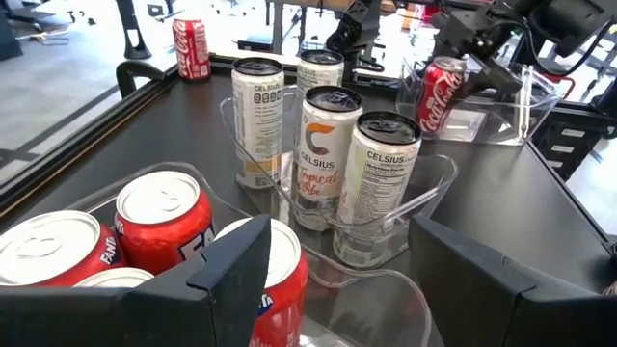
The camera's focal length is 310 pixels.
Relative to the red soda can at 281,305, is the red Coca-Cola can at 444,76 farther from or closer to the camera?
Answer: farther
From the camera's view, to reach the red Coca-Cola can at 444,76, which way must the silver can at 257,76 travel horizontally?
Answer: right
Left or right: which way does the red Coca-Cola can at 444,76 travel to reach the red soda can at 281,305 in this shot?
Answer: left
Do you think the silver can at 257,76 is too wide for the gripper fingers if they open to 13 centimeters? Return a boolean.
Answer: False
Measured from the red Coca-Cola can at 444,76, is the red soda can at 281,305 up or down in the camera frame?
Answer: down
